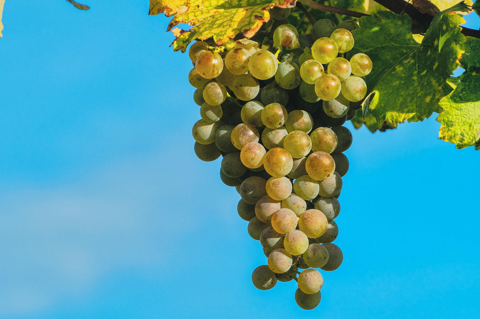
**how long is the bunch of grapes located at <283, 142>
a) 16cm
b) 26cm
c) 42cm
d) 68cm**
a

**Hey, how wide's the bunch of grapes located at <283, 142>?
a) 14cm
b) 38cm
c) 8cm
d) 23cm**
c

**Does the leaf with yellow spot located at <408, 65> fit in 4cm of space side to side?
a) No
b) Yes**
a

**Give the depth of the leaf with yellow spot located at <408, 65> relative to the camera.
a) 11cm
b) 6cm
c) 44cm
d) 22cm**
c

